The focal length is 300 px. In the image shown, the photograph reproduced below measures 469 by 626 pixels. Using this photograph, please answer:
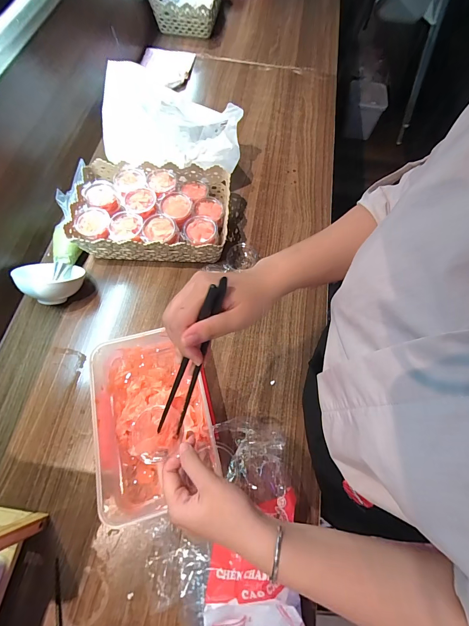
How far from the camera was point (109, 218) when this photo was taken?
57.6 centimetres

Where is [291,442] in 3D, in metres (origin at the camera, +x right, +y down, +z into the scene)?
(0.097, 0.217, 0.512)

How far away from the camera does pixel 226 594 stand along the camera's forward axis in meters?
0.376

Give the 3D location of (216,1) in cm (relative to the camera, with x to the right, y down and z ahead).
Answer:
(-5.2, -90.2, 83.5)

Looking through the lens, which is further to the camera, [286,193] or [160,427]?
[286,193]

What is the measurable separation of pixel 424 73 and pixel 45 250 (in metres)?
2.216

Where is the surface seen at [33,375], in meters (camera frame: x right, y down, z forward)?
(-0.350, 0.108, 0.553)

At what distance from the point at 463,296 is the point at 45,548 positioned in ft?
2.013

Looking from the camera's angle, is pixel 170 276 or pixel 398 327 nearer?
pixel 398 327

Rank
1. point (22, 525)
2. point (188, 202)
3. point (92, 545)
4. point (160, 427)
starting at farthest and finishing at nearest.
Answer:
point (188, 202) > point (92, 545) > point (22, 525) > point (160, 427)

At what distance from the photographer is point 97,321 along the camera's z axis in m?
0.592

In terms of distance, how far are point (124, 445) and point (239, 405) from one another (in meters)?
0.191

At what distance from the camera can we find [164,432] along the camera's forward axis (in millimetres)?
358

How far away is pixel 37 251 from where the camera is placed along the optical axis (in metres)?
0.621

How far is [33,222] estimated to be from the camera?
2.018 ft

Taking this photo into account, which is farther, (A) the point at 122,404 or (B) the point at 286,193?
(B) the point at 286,193

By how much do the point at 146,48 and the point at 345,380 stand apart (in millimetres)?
1057

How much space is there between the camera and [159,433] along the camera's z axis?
0.359 m

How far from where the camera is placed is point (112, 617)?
434mm

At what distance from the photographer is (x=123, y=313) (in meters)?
0.595

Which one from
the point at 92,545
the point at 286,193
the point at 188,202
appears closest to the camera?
the point at 92,545

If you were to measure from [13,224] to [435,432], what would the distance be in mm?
717

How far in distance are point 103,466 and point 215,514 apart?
249 mm
